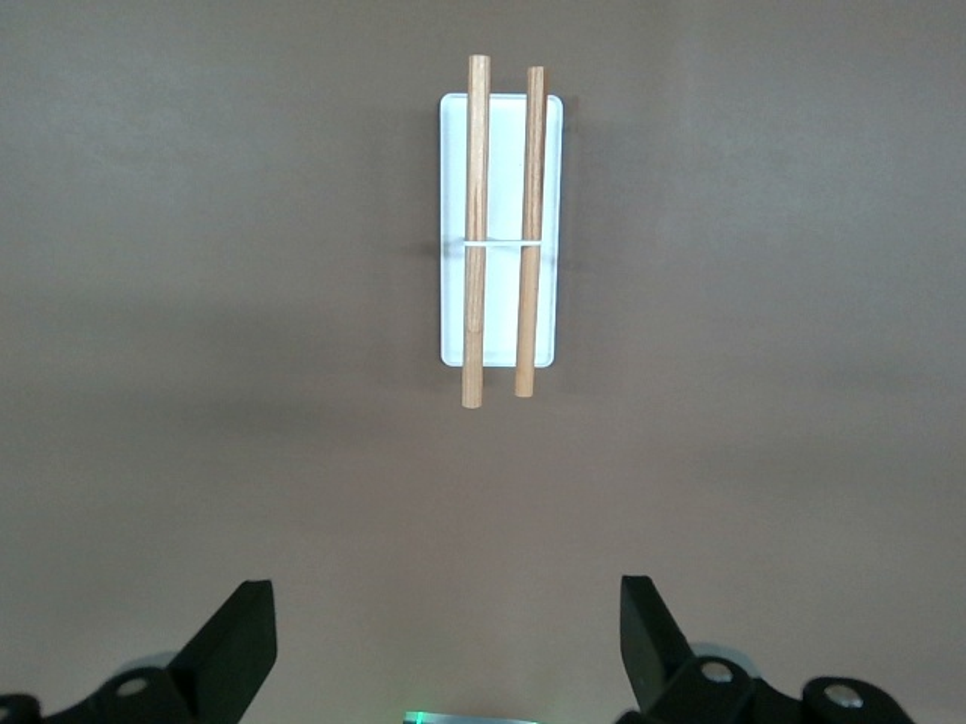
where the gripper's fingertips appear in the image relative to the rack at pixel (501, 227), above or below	Below.
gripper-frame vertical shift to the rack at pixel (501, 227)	Up by 16 centimetres.
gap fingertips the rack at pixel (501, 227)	40 centimetres.
